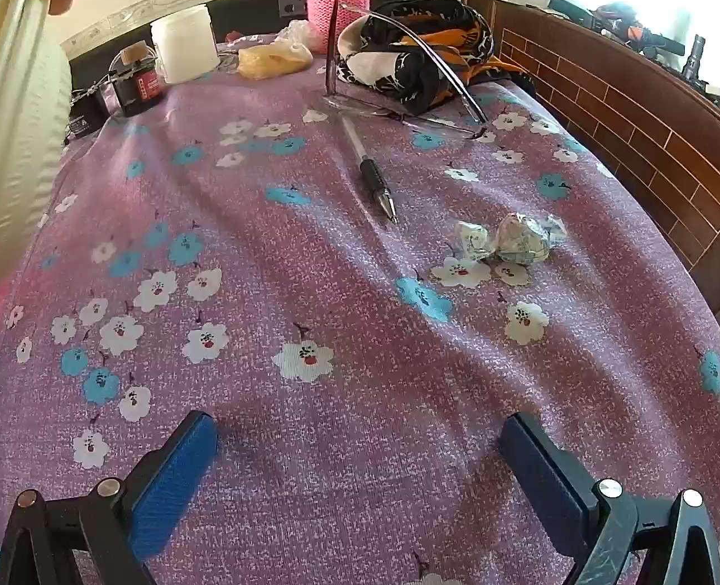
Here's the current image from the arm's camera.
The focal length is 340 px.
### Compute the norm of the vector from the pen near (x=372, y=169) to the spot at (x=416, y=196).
Roughly 0.031 metres

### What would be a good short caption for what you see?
Gripper over a floral-covered surface

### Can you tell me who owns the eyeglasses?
No, I can't tell.

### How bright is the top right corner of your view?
Very bright, overexposed.

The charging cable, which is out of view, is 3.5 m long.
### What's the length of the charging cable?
The charging cable is 3.5 m long.

